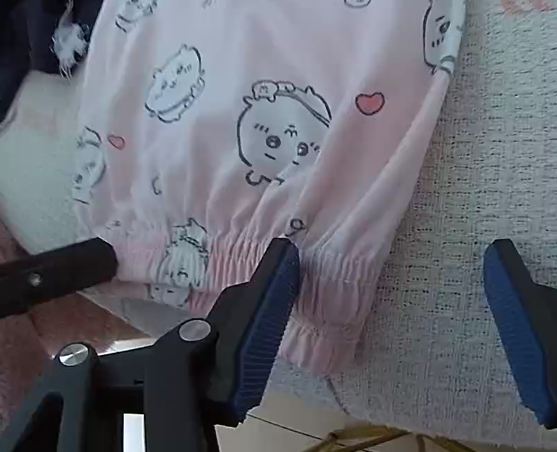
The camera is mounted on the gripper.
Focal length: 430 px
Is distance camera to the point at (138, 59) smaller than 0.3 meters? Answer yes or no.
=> yes
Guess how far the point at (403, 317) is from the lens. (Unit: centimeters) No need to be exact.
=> 13 centimeters
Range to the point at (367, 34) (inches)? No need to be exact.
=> 5 inches
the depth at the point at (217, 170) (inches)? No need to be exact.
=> 6 inches
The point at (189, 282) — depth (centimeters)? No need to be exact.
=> 16 centimeters
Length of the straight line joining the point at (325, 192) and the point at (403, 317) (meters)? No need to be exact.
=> 0.05 meters
